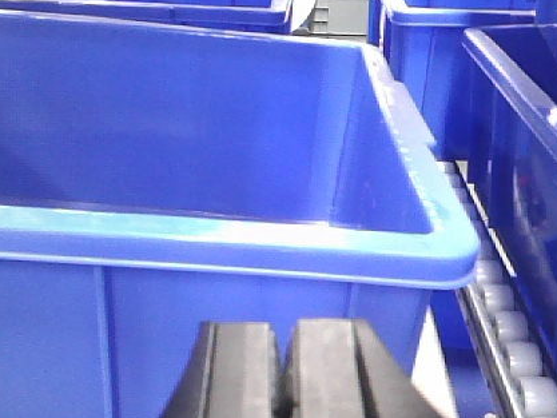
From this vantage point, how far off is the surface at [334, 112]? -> 22.4 in.
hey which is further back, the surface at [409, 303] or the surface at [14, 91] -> The surface at [14, 91].
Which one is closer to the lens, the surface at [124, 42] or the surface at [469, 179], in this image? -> The surface at [124, 42].
